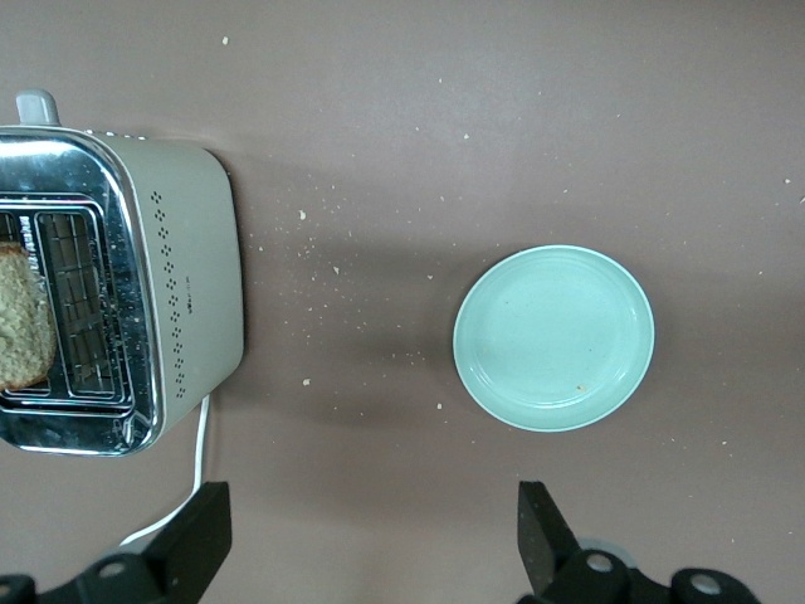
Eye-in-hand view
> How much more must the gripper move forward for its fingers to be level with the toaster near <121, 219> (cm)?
17.5 centimetres.
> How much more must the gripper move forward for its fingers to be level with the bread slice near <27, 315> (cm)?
20.1 centimetres.
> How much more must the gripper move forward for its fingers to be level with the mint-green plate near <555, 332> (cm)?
34.3 centimetres.
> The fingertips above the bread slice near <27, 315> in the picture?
No.
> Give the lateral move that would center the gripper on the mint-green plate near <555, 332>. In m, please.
Right by 0.164 metres.
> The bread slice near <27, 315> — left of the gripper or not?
Yes.
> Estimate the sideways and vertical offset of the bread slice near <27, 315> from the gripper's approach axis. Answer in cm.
Left by 27.4 centimetres, up by 3.9 centimetres.
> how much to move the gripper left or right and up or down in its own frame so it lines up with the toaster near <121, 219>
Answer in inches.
Left by 7.2 inches, up by 4.2 inches.
